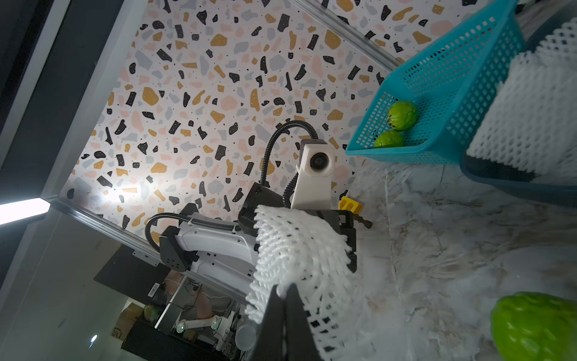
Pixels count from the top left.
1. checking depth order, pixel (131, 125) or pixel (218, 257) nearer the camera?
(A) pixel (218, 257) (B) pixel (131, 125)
A
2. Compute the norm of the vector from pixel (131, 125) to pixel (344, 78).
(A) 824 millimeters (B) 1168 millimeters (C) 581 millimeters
A
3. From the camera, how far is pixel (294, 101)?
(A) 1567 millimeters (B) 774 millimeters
B
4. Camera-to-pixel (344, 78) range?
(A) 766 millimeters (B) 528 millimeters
A
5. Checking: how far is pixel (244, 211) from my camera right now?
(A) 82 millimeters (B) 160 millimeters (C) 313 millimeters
C
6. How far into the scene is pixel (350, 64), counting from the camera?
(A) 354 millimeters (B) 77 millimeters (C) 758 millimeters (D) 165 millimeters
C
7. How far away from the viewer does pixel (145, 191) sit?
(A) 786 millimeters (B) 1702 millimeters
A
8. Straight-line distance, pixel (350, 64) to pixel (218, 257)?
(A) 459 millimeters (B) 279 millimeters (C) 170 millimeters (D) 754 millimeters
D
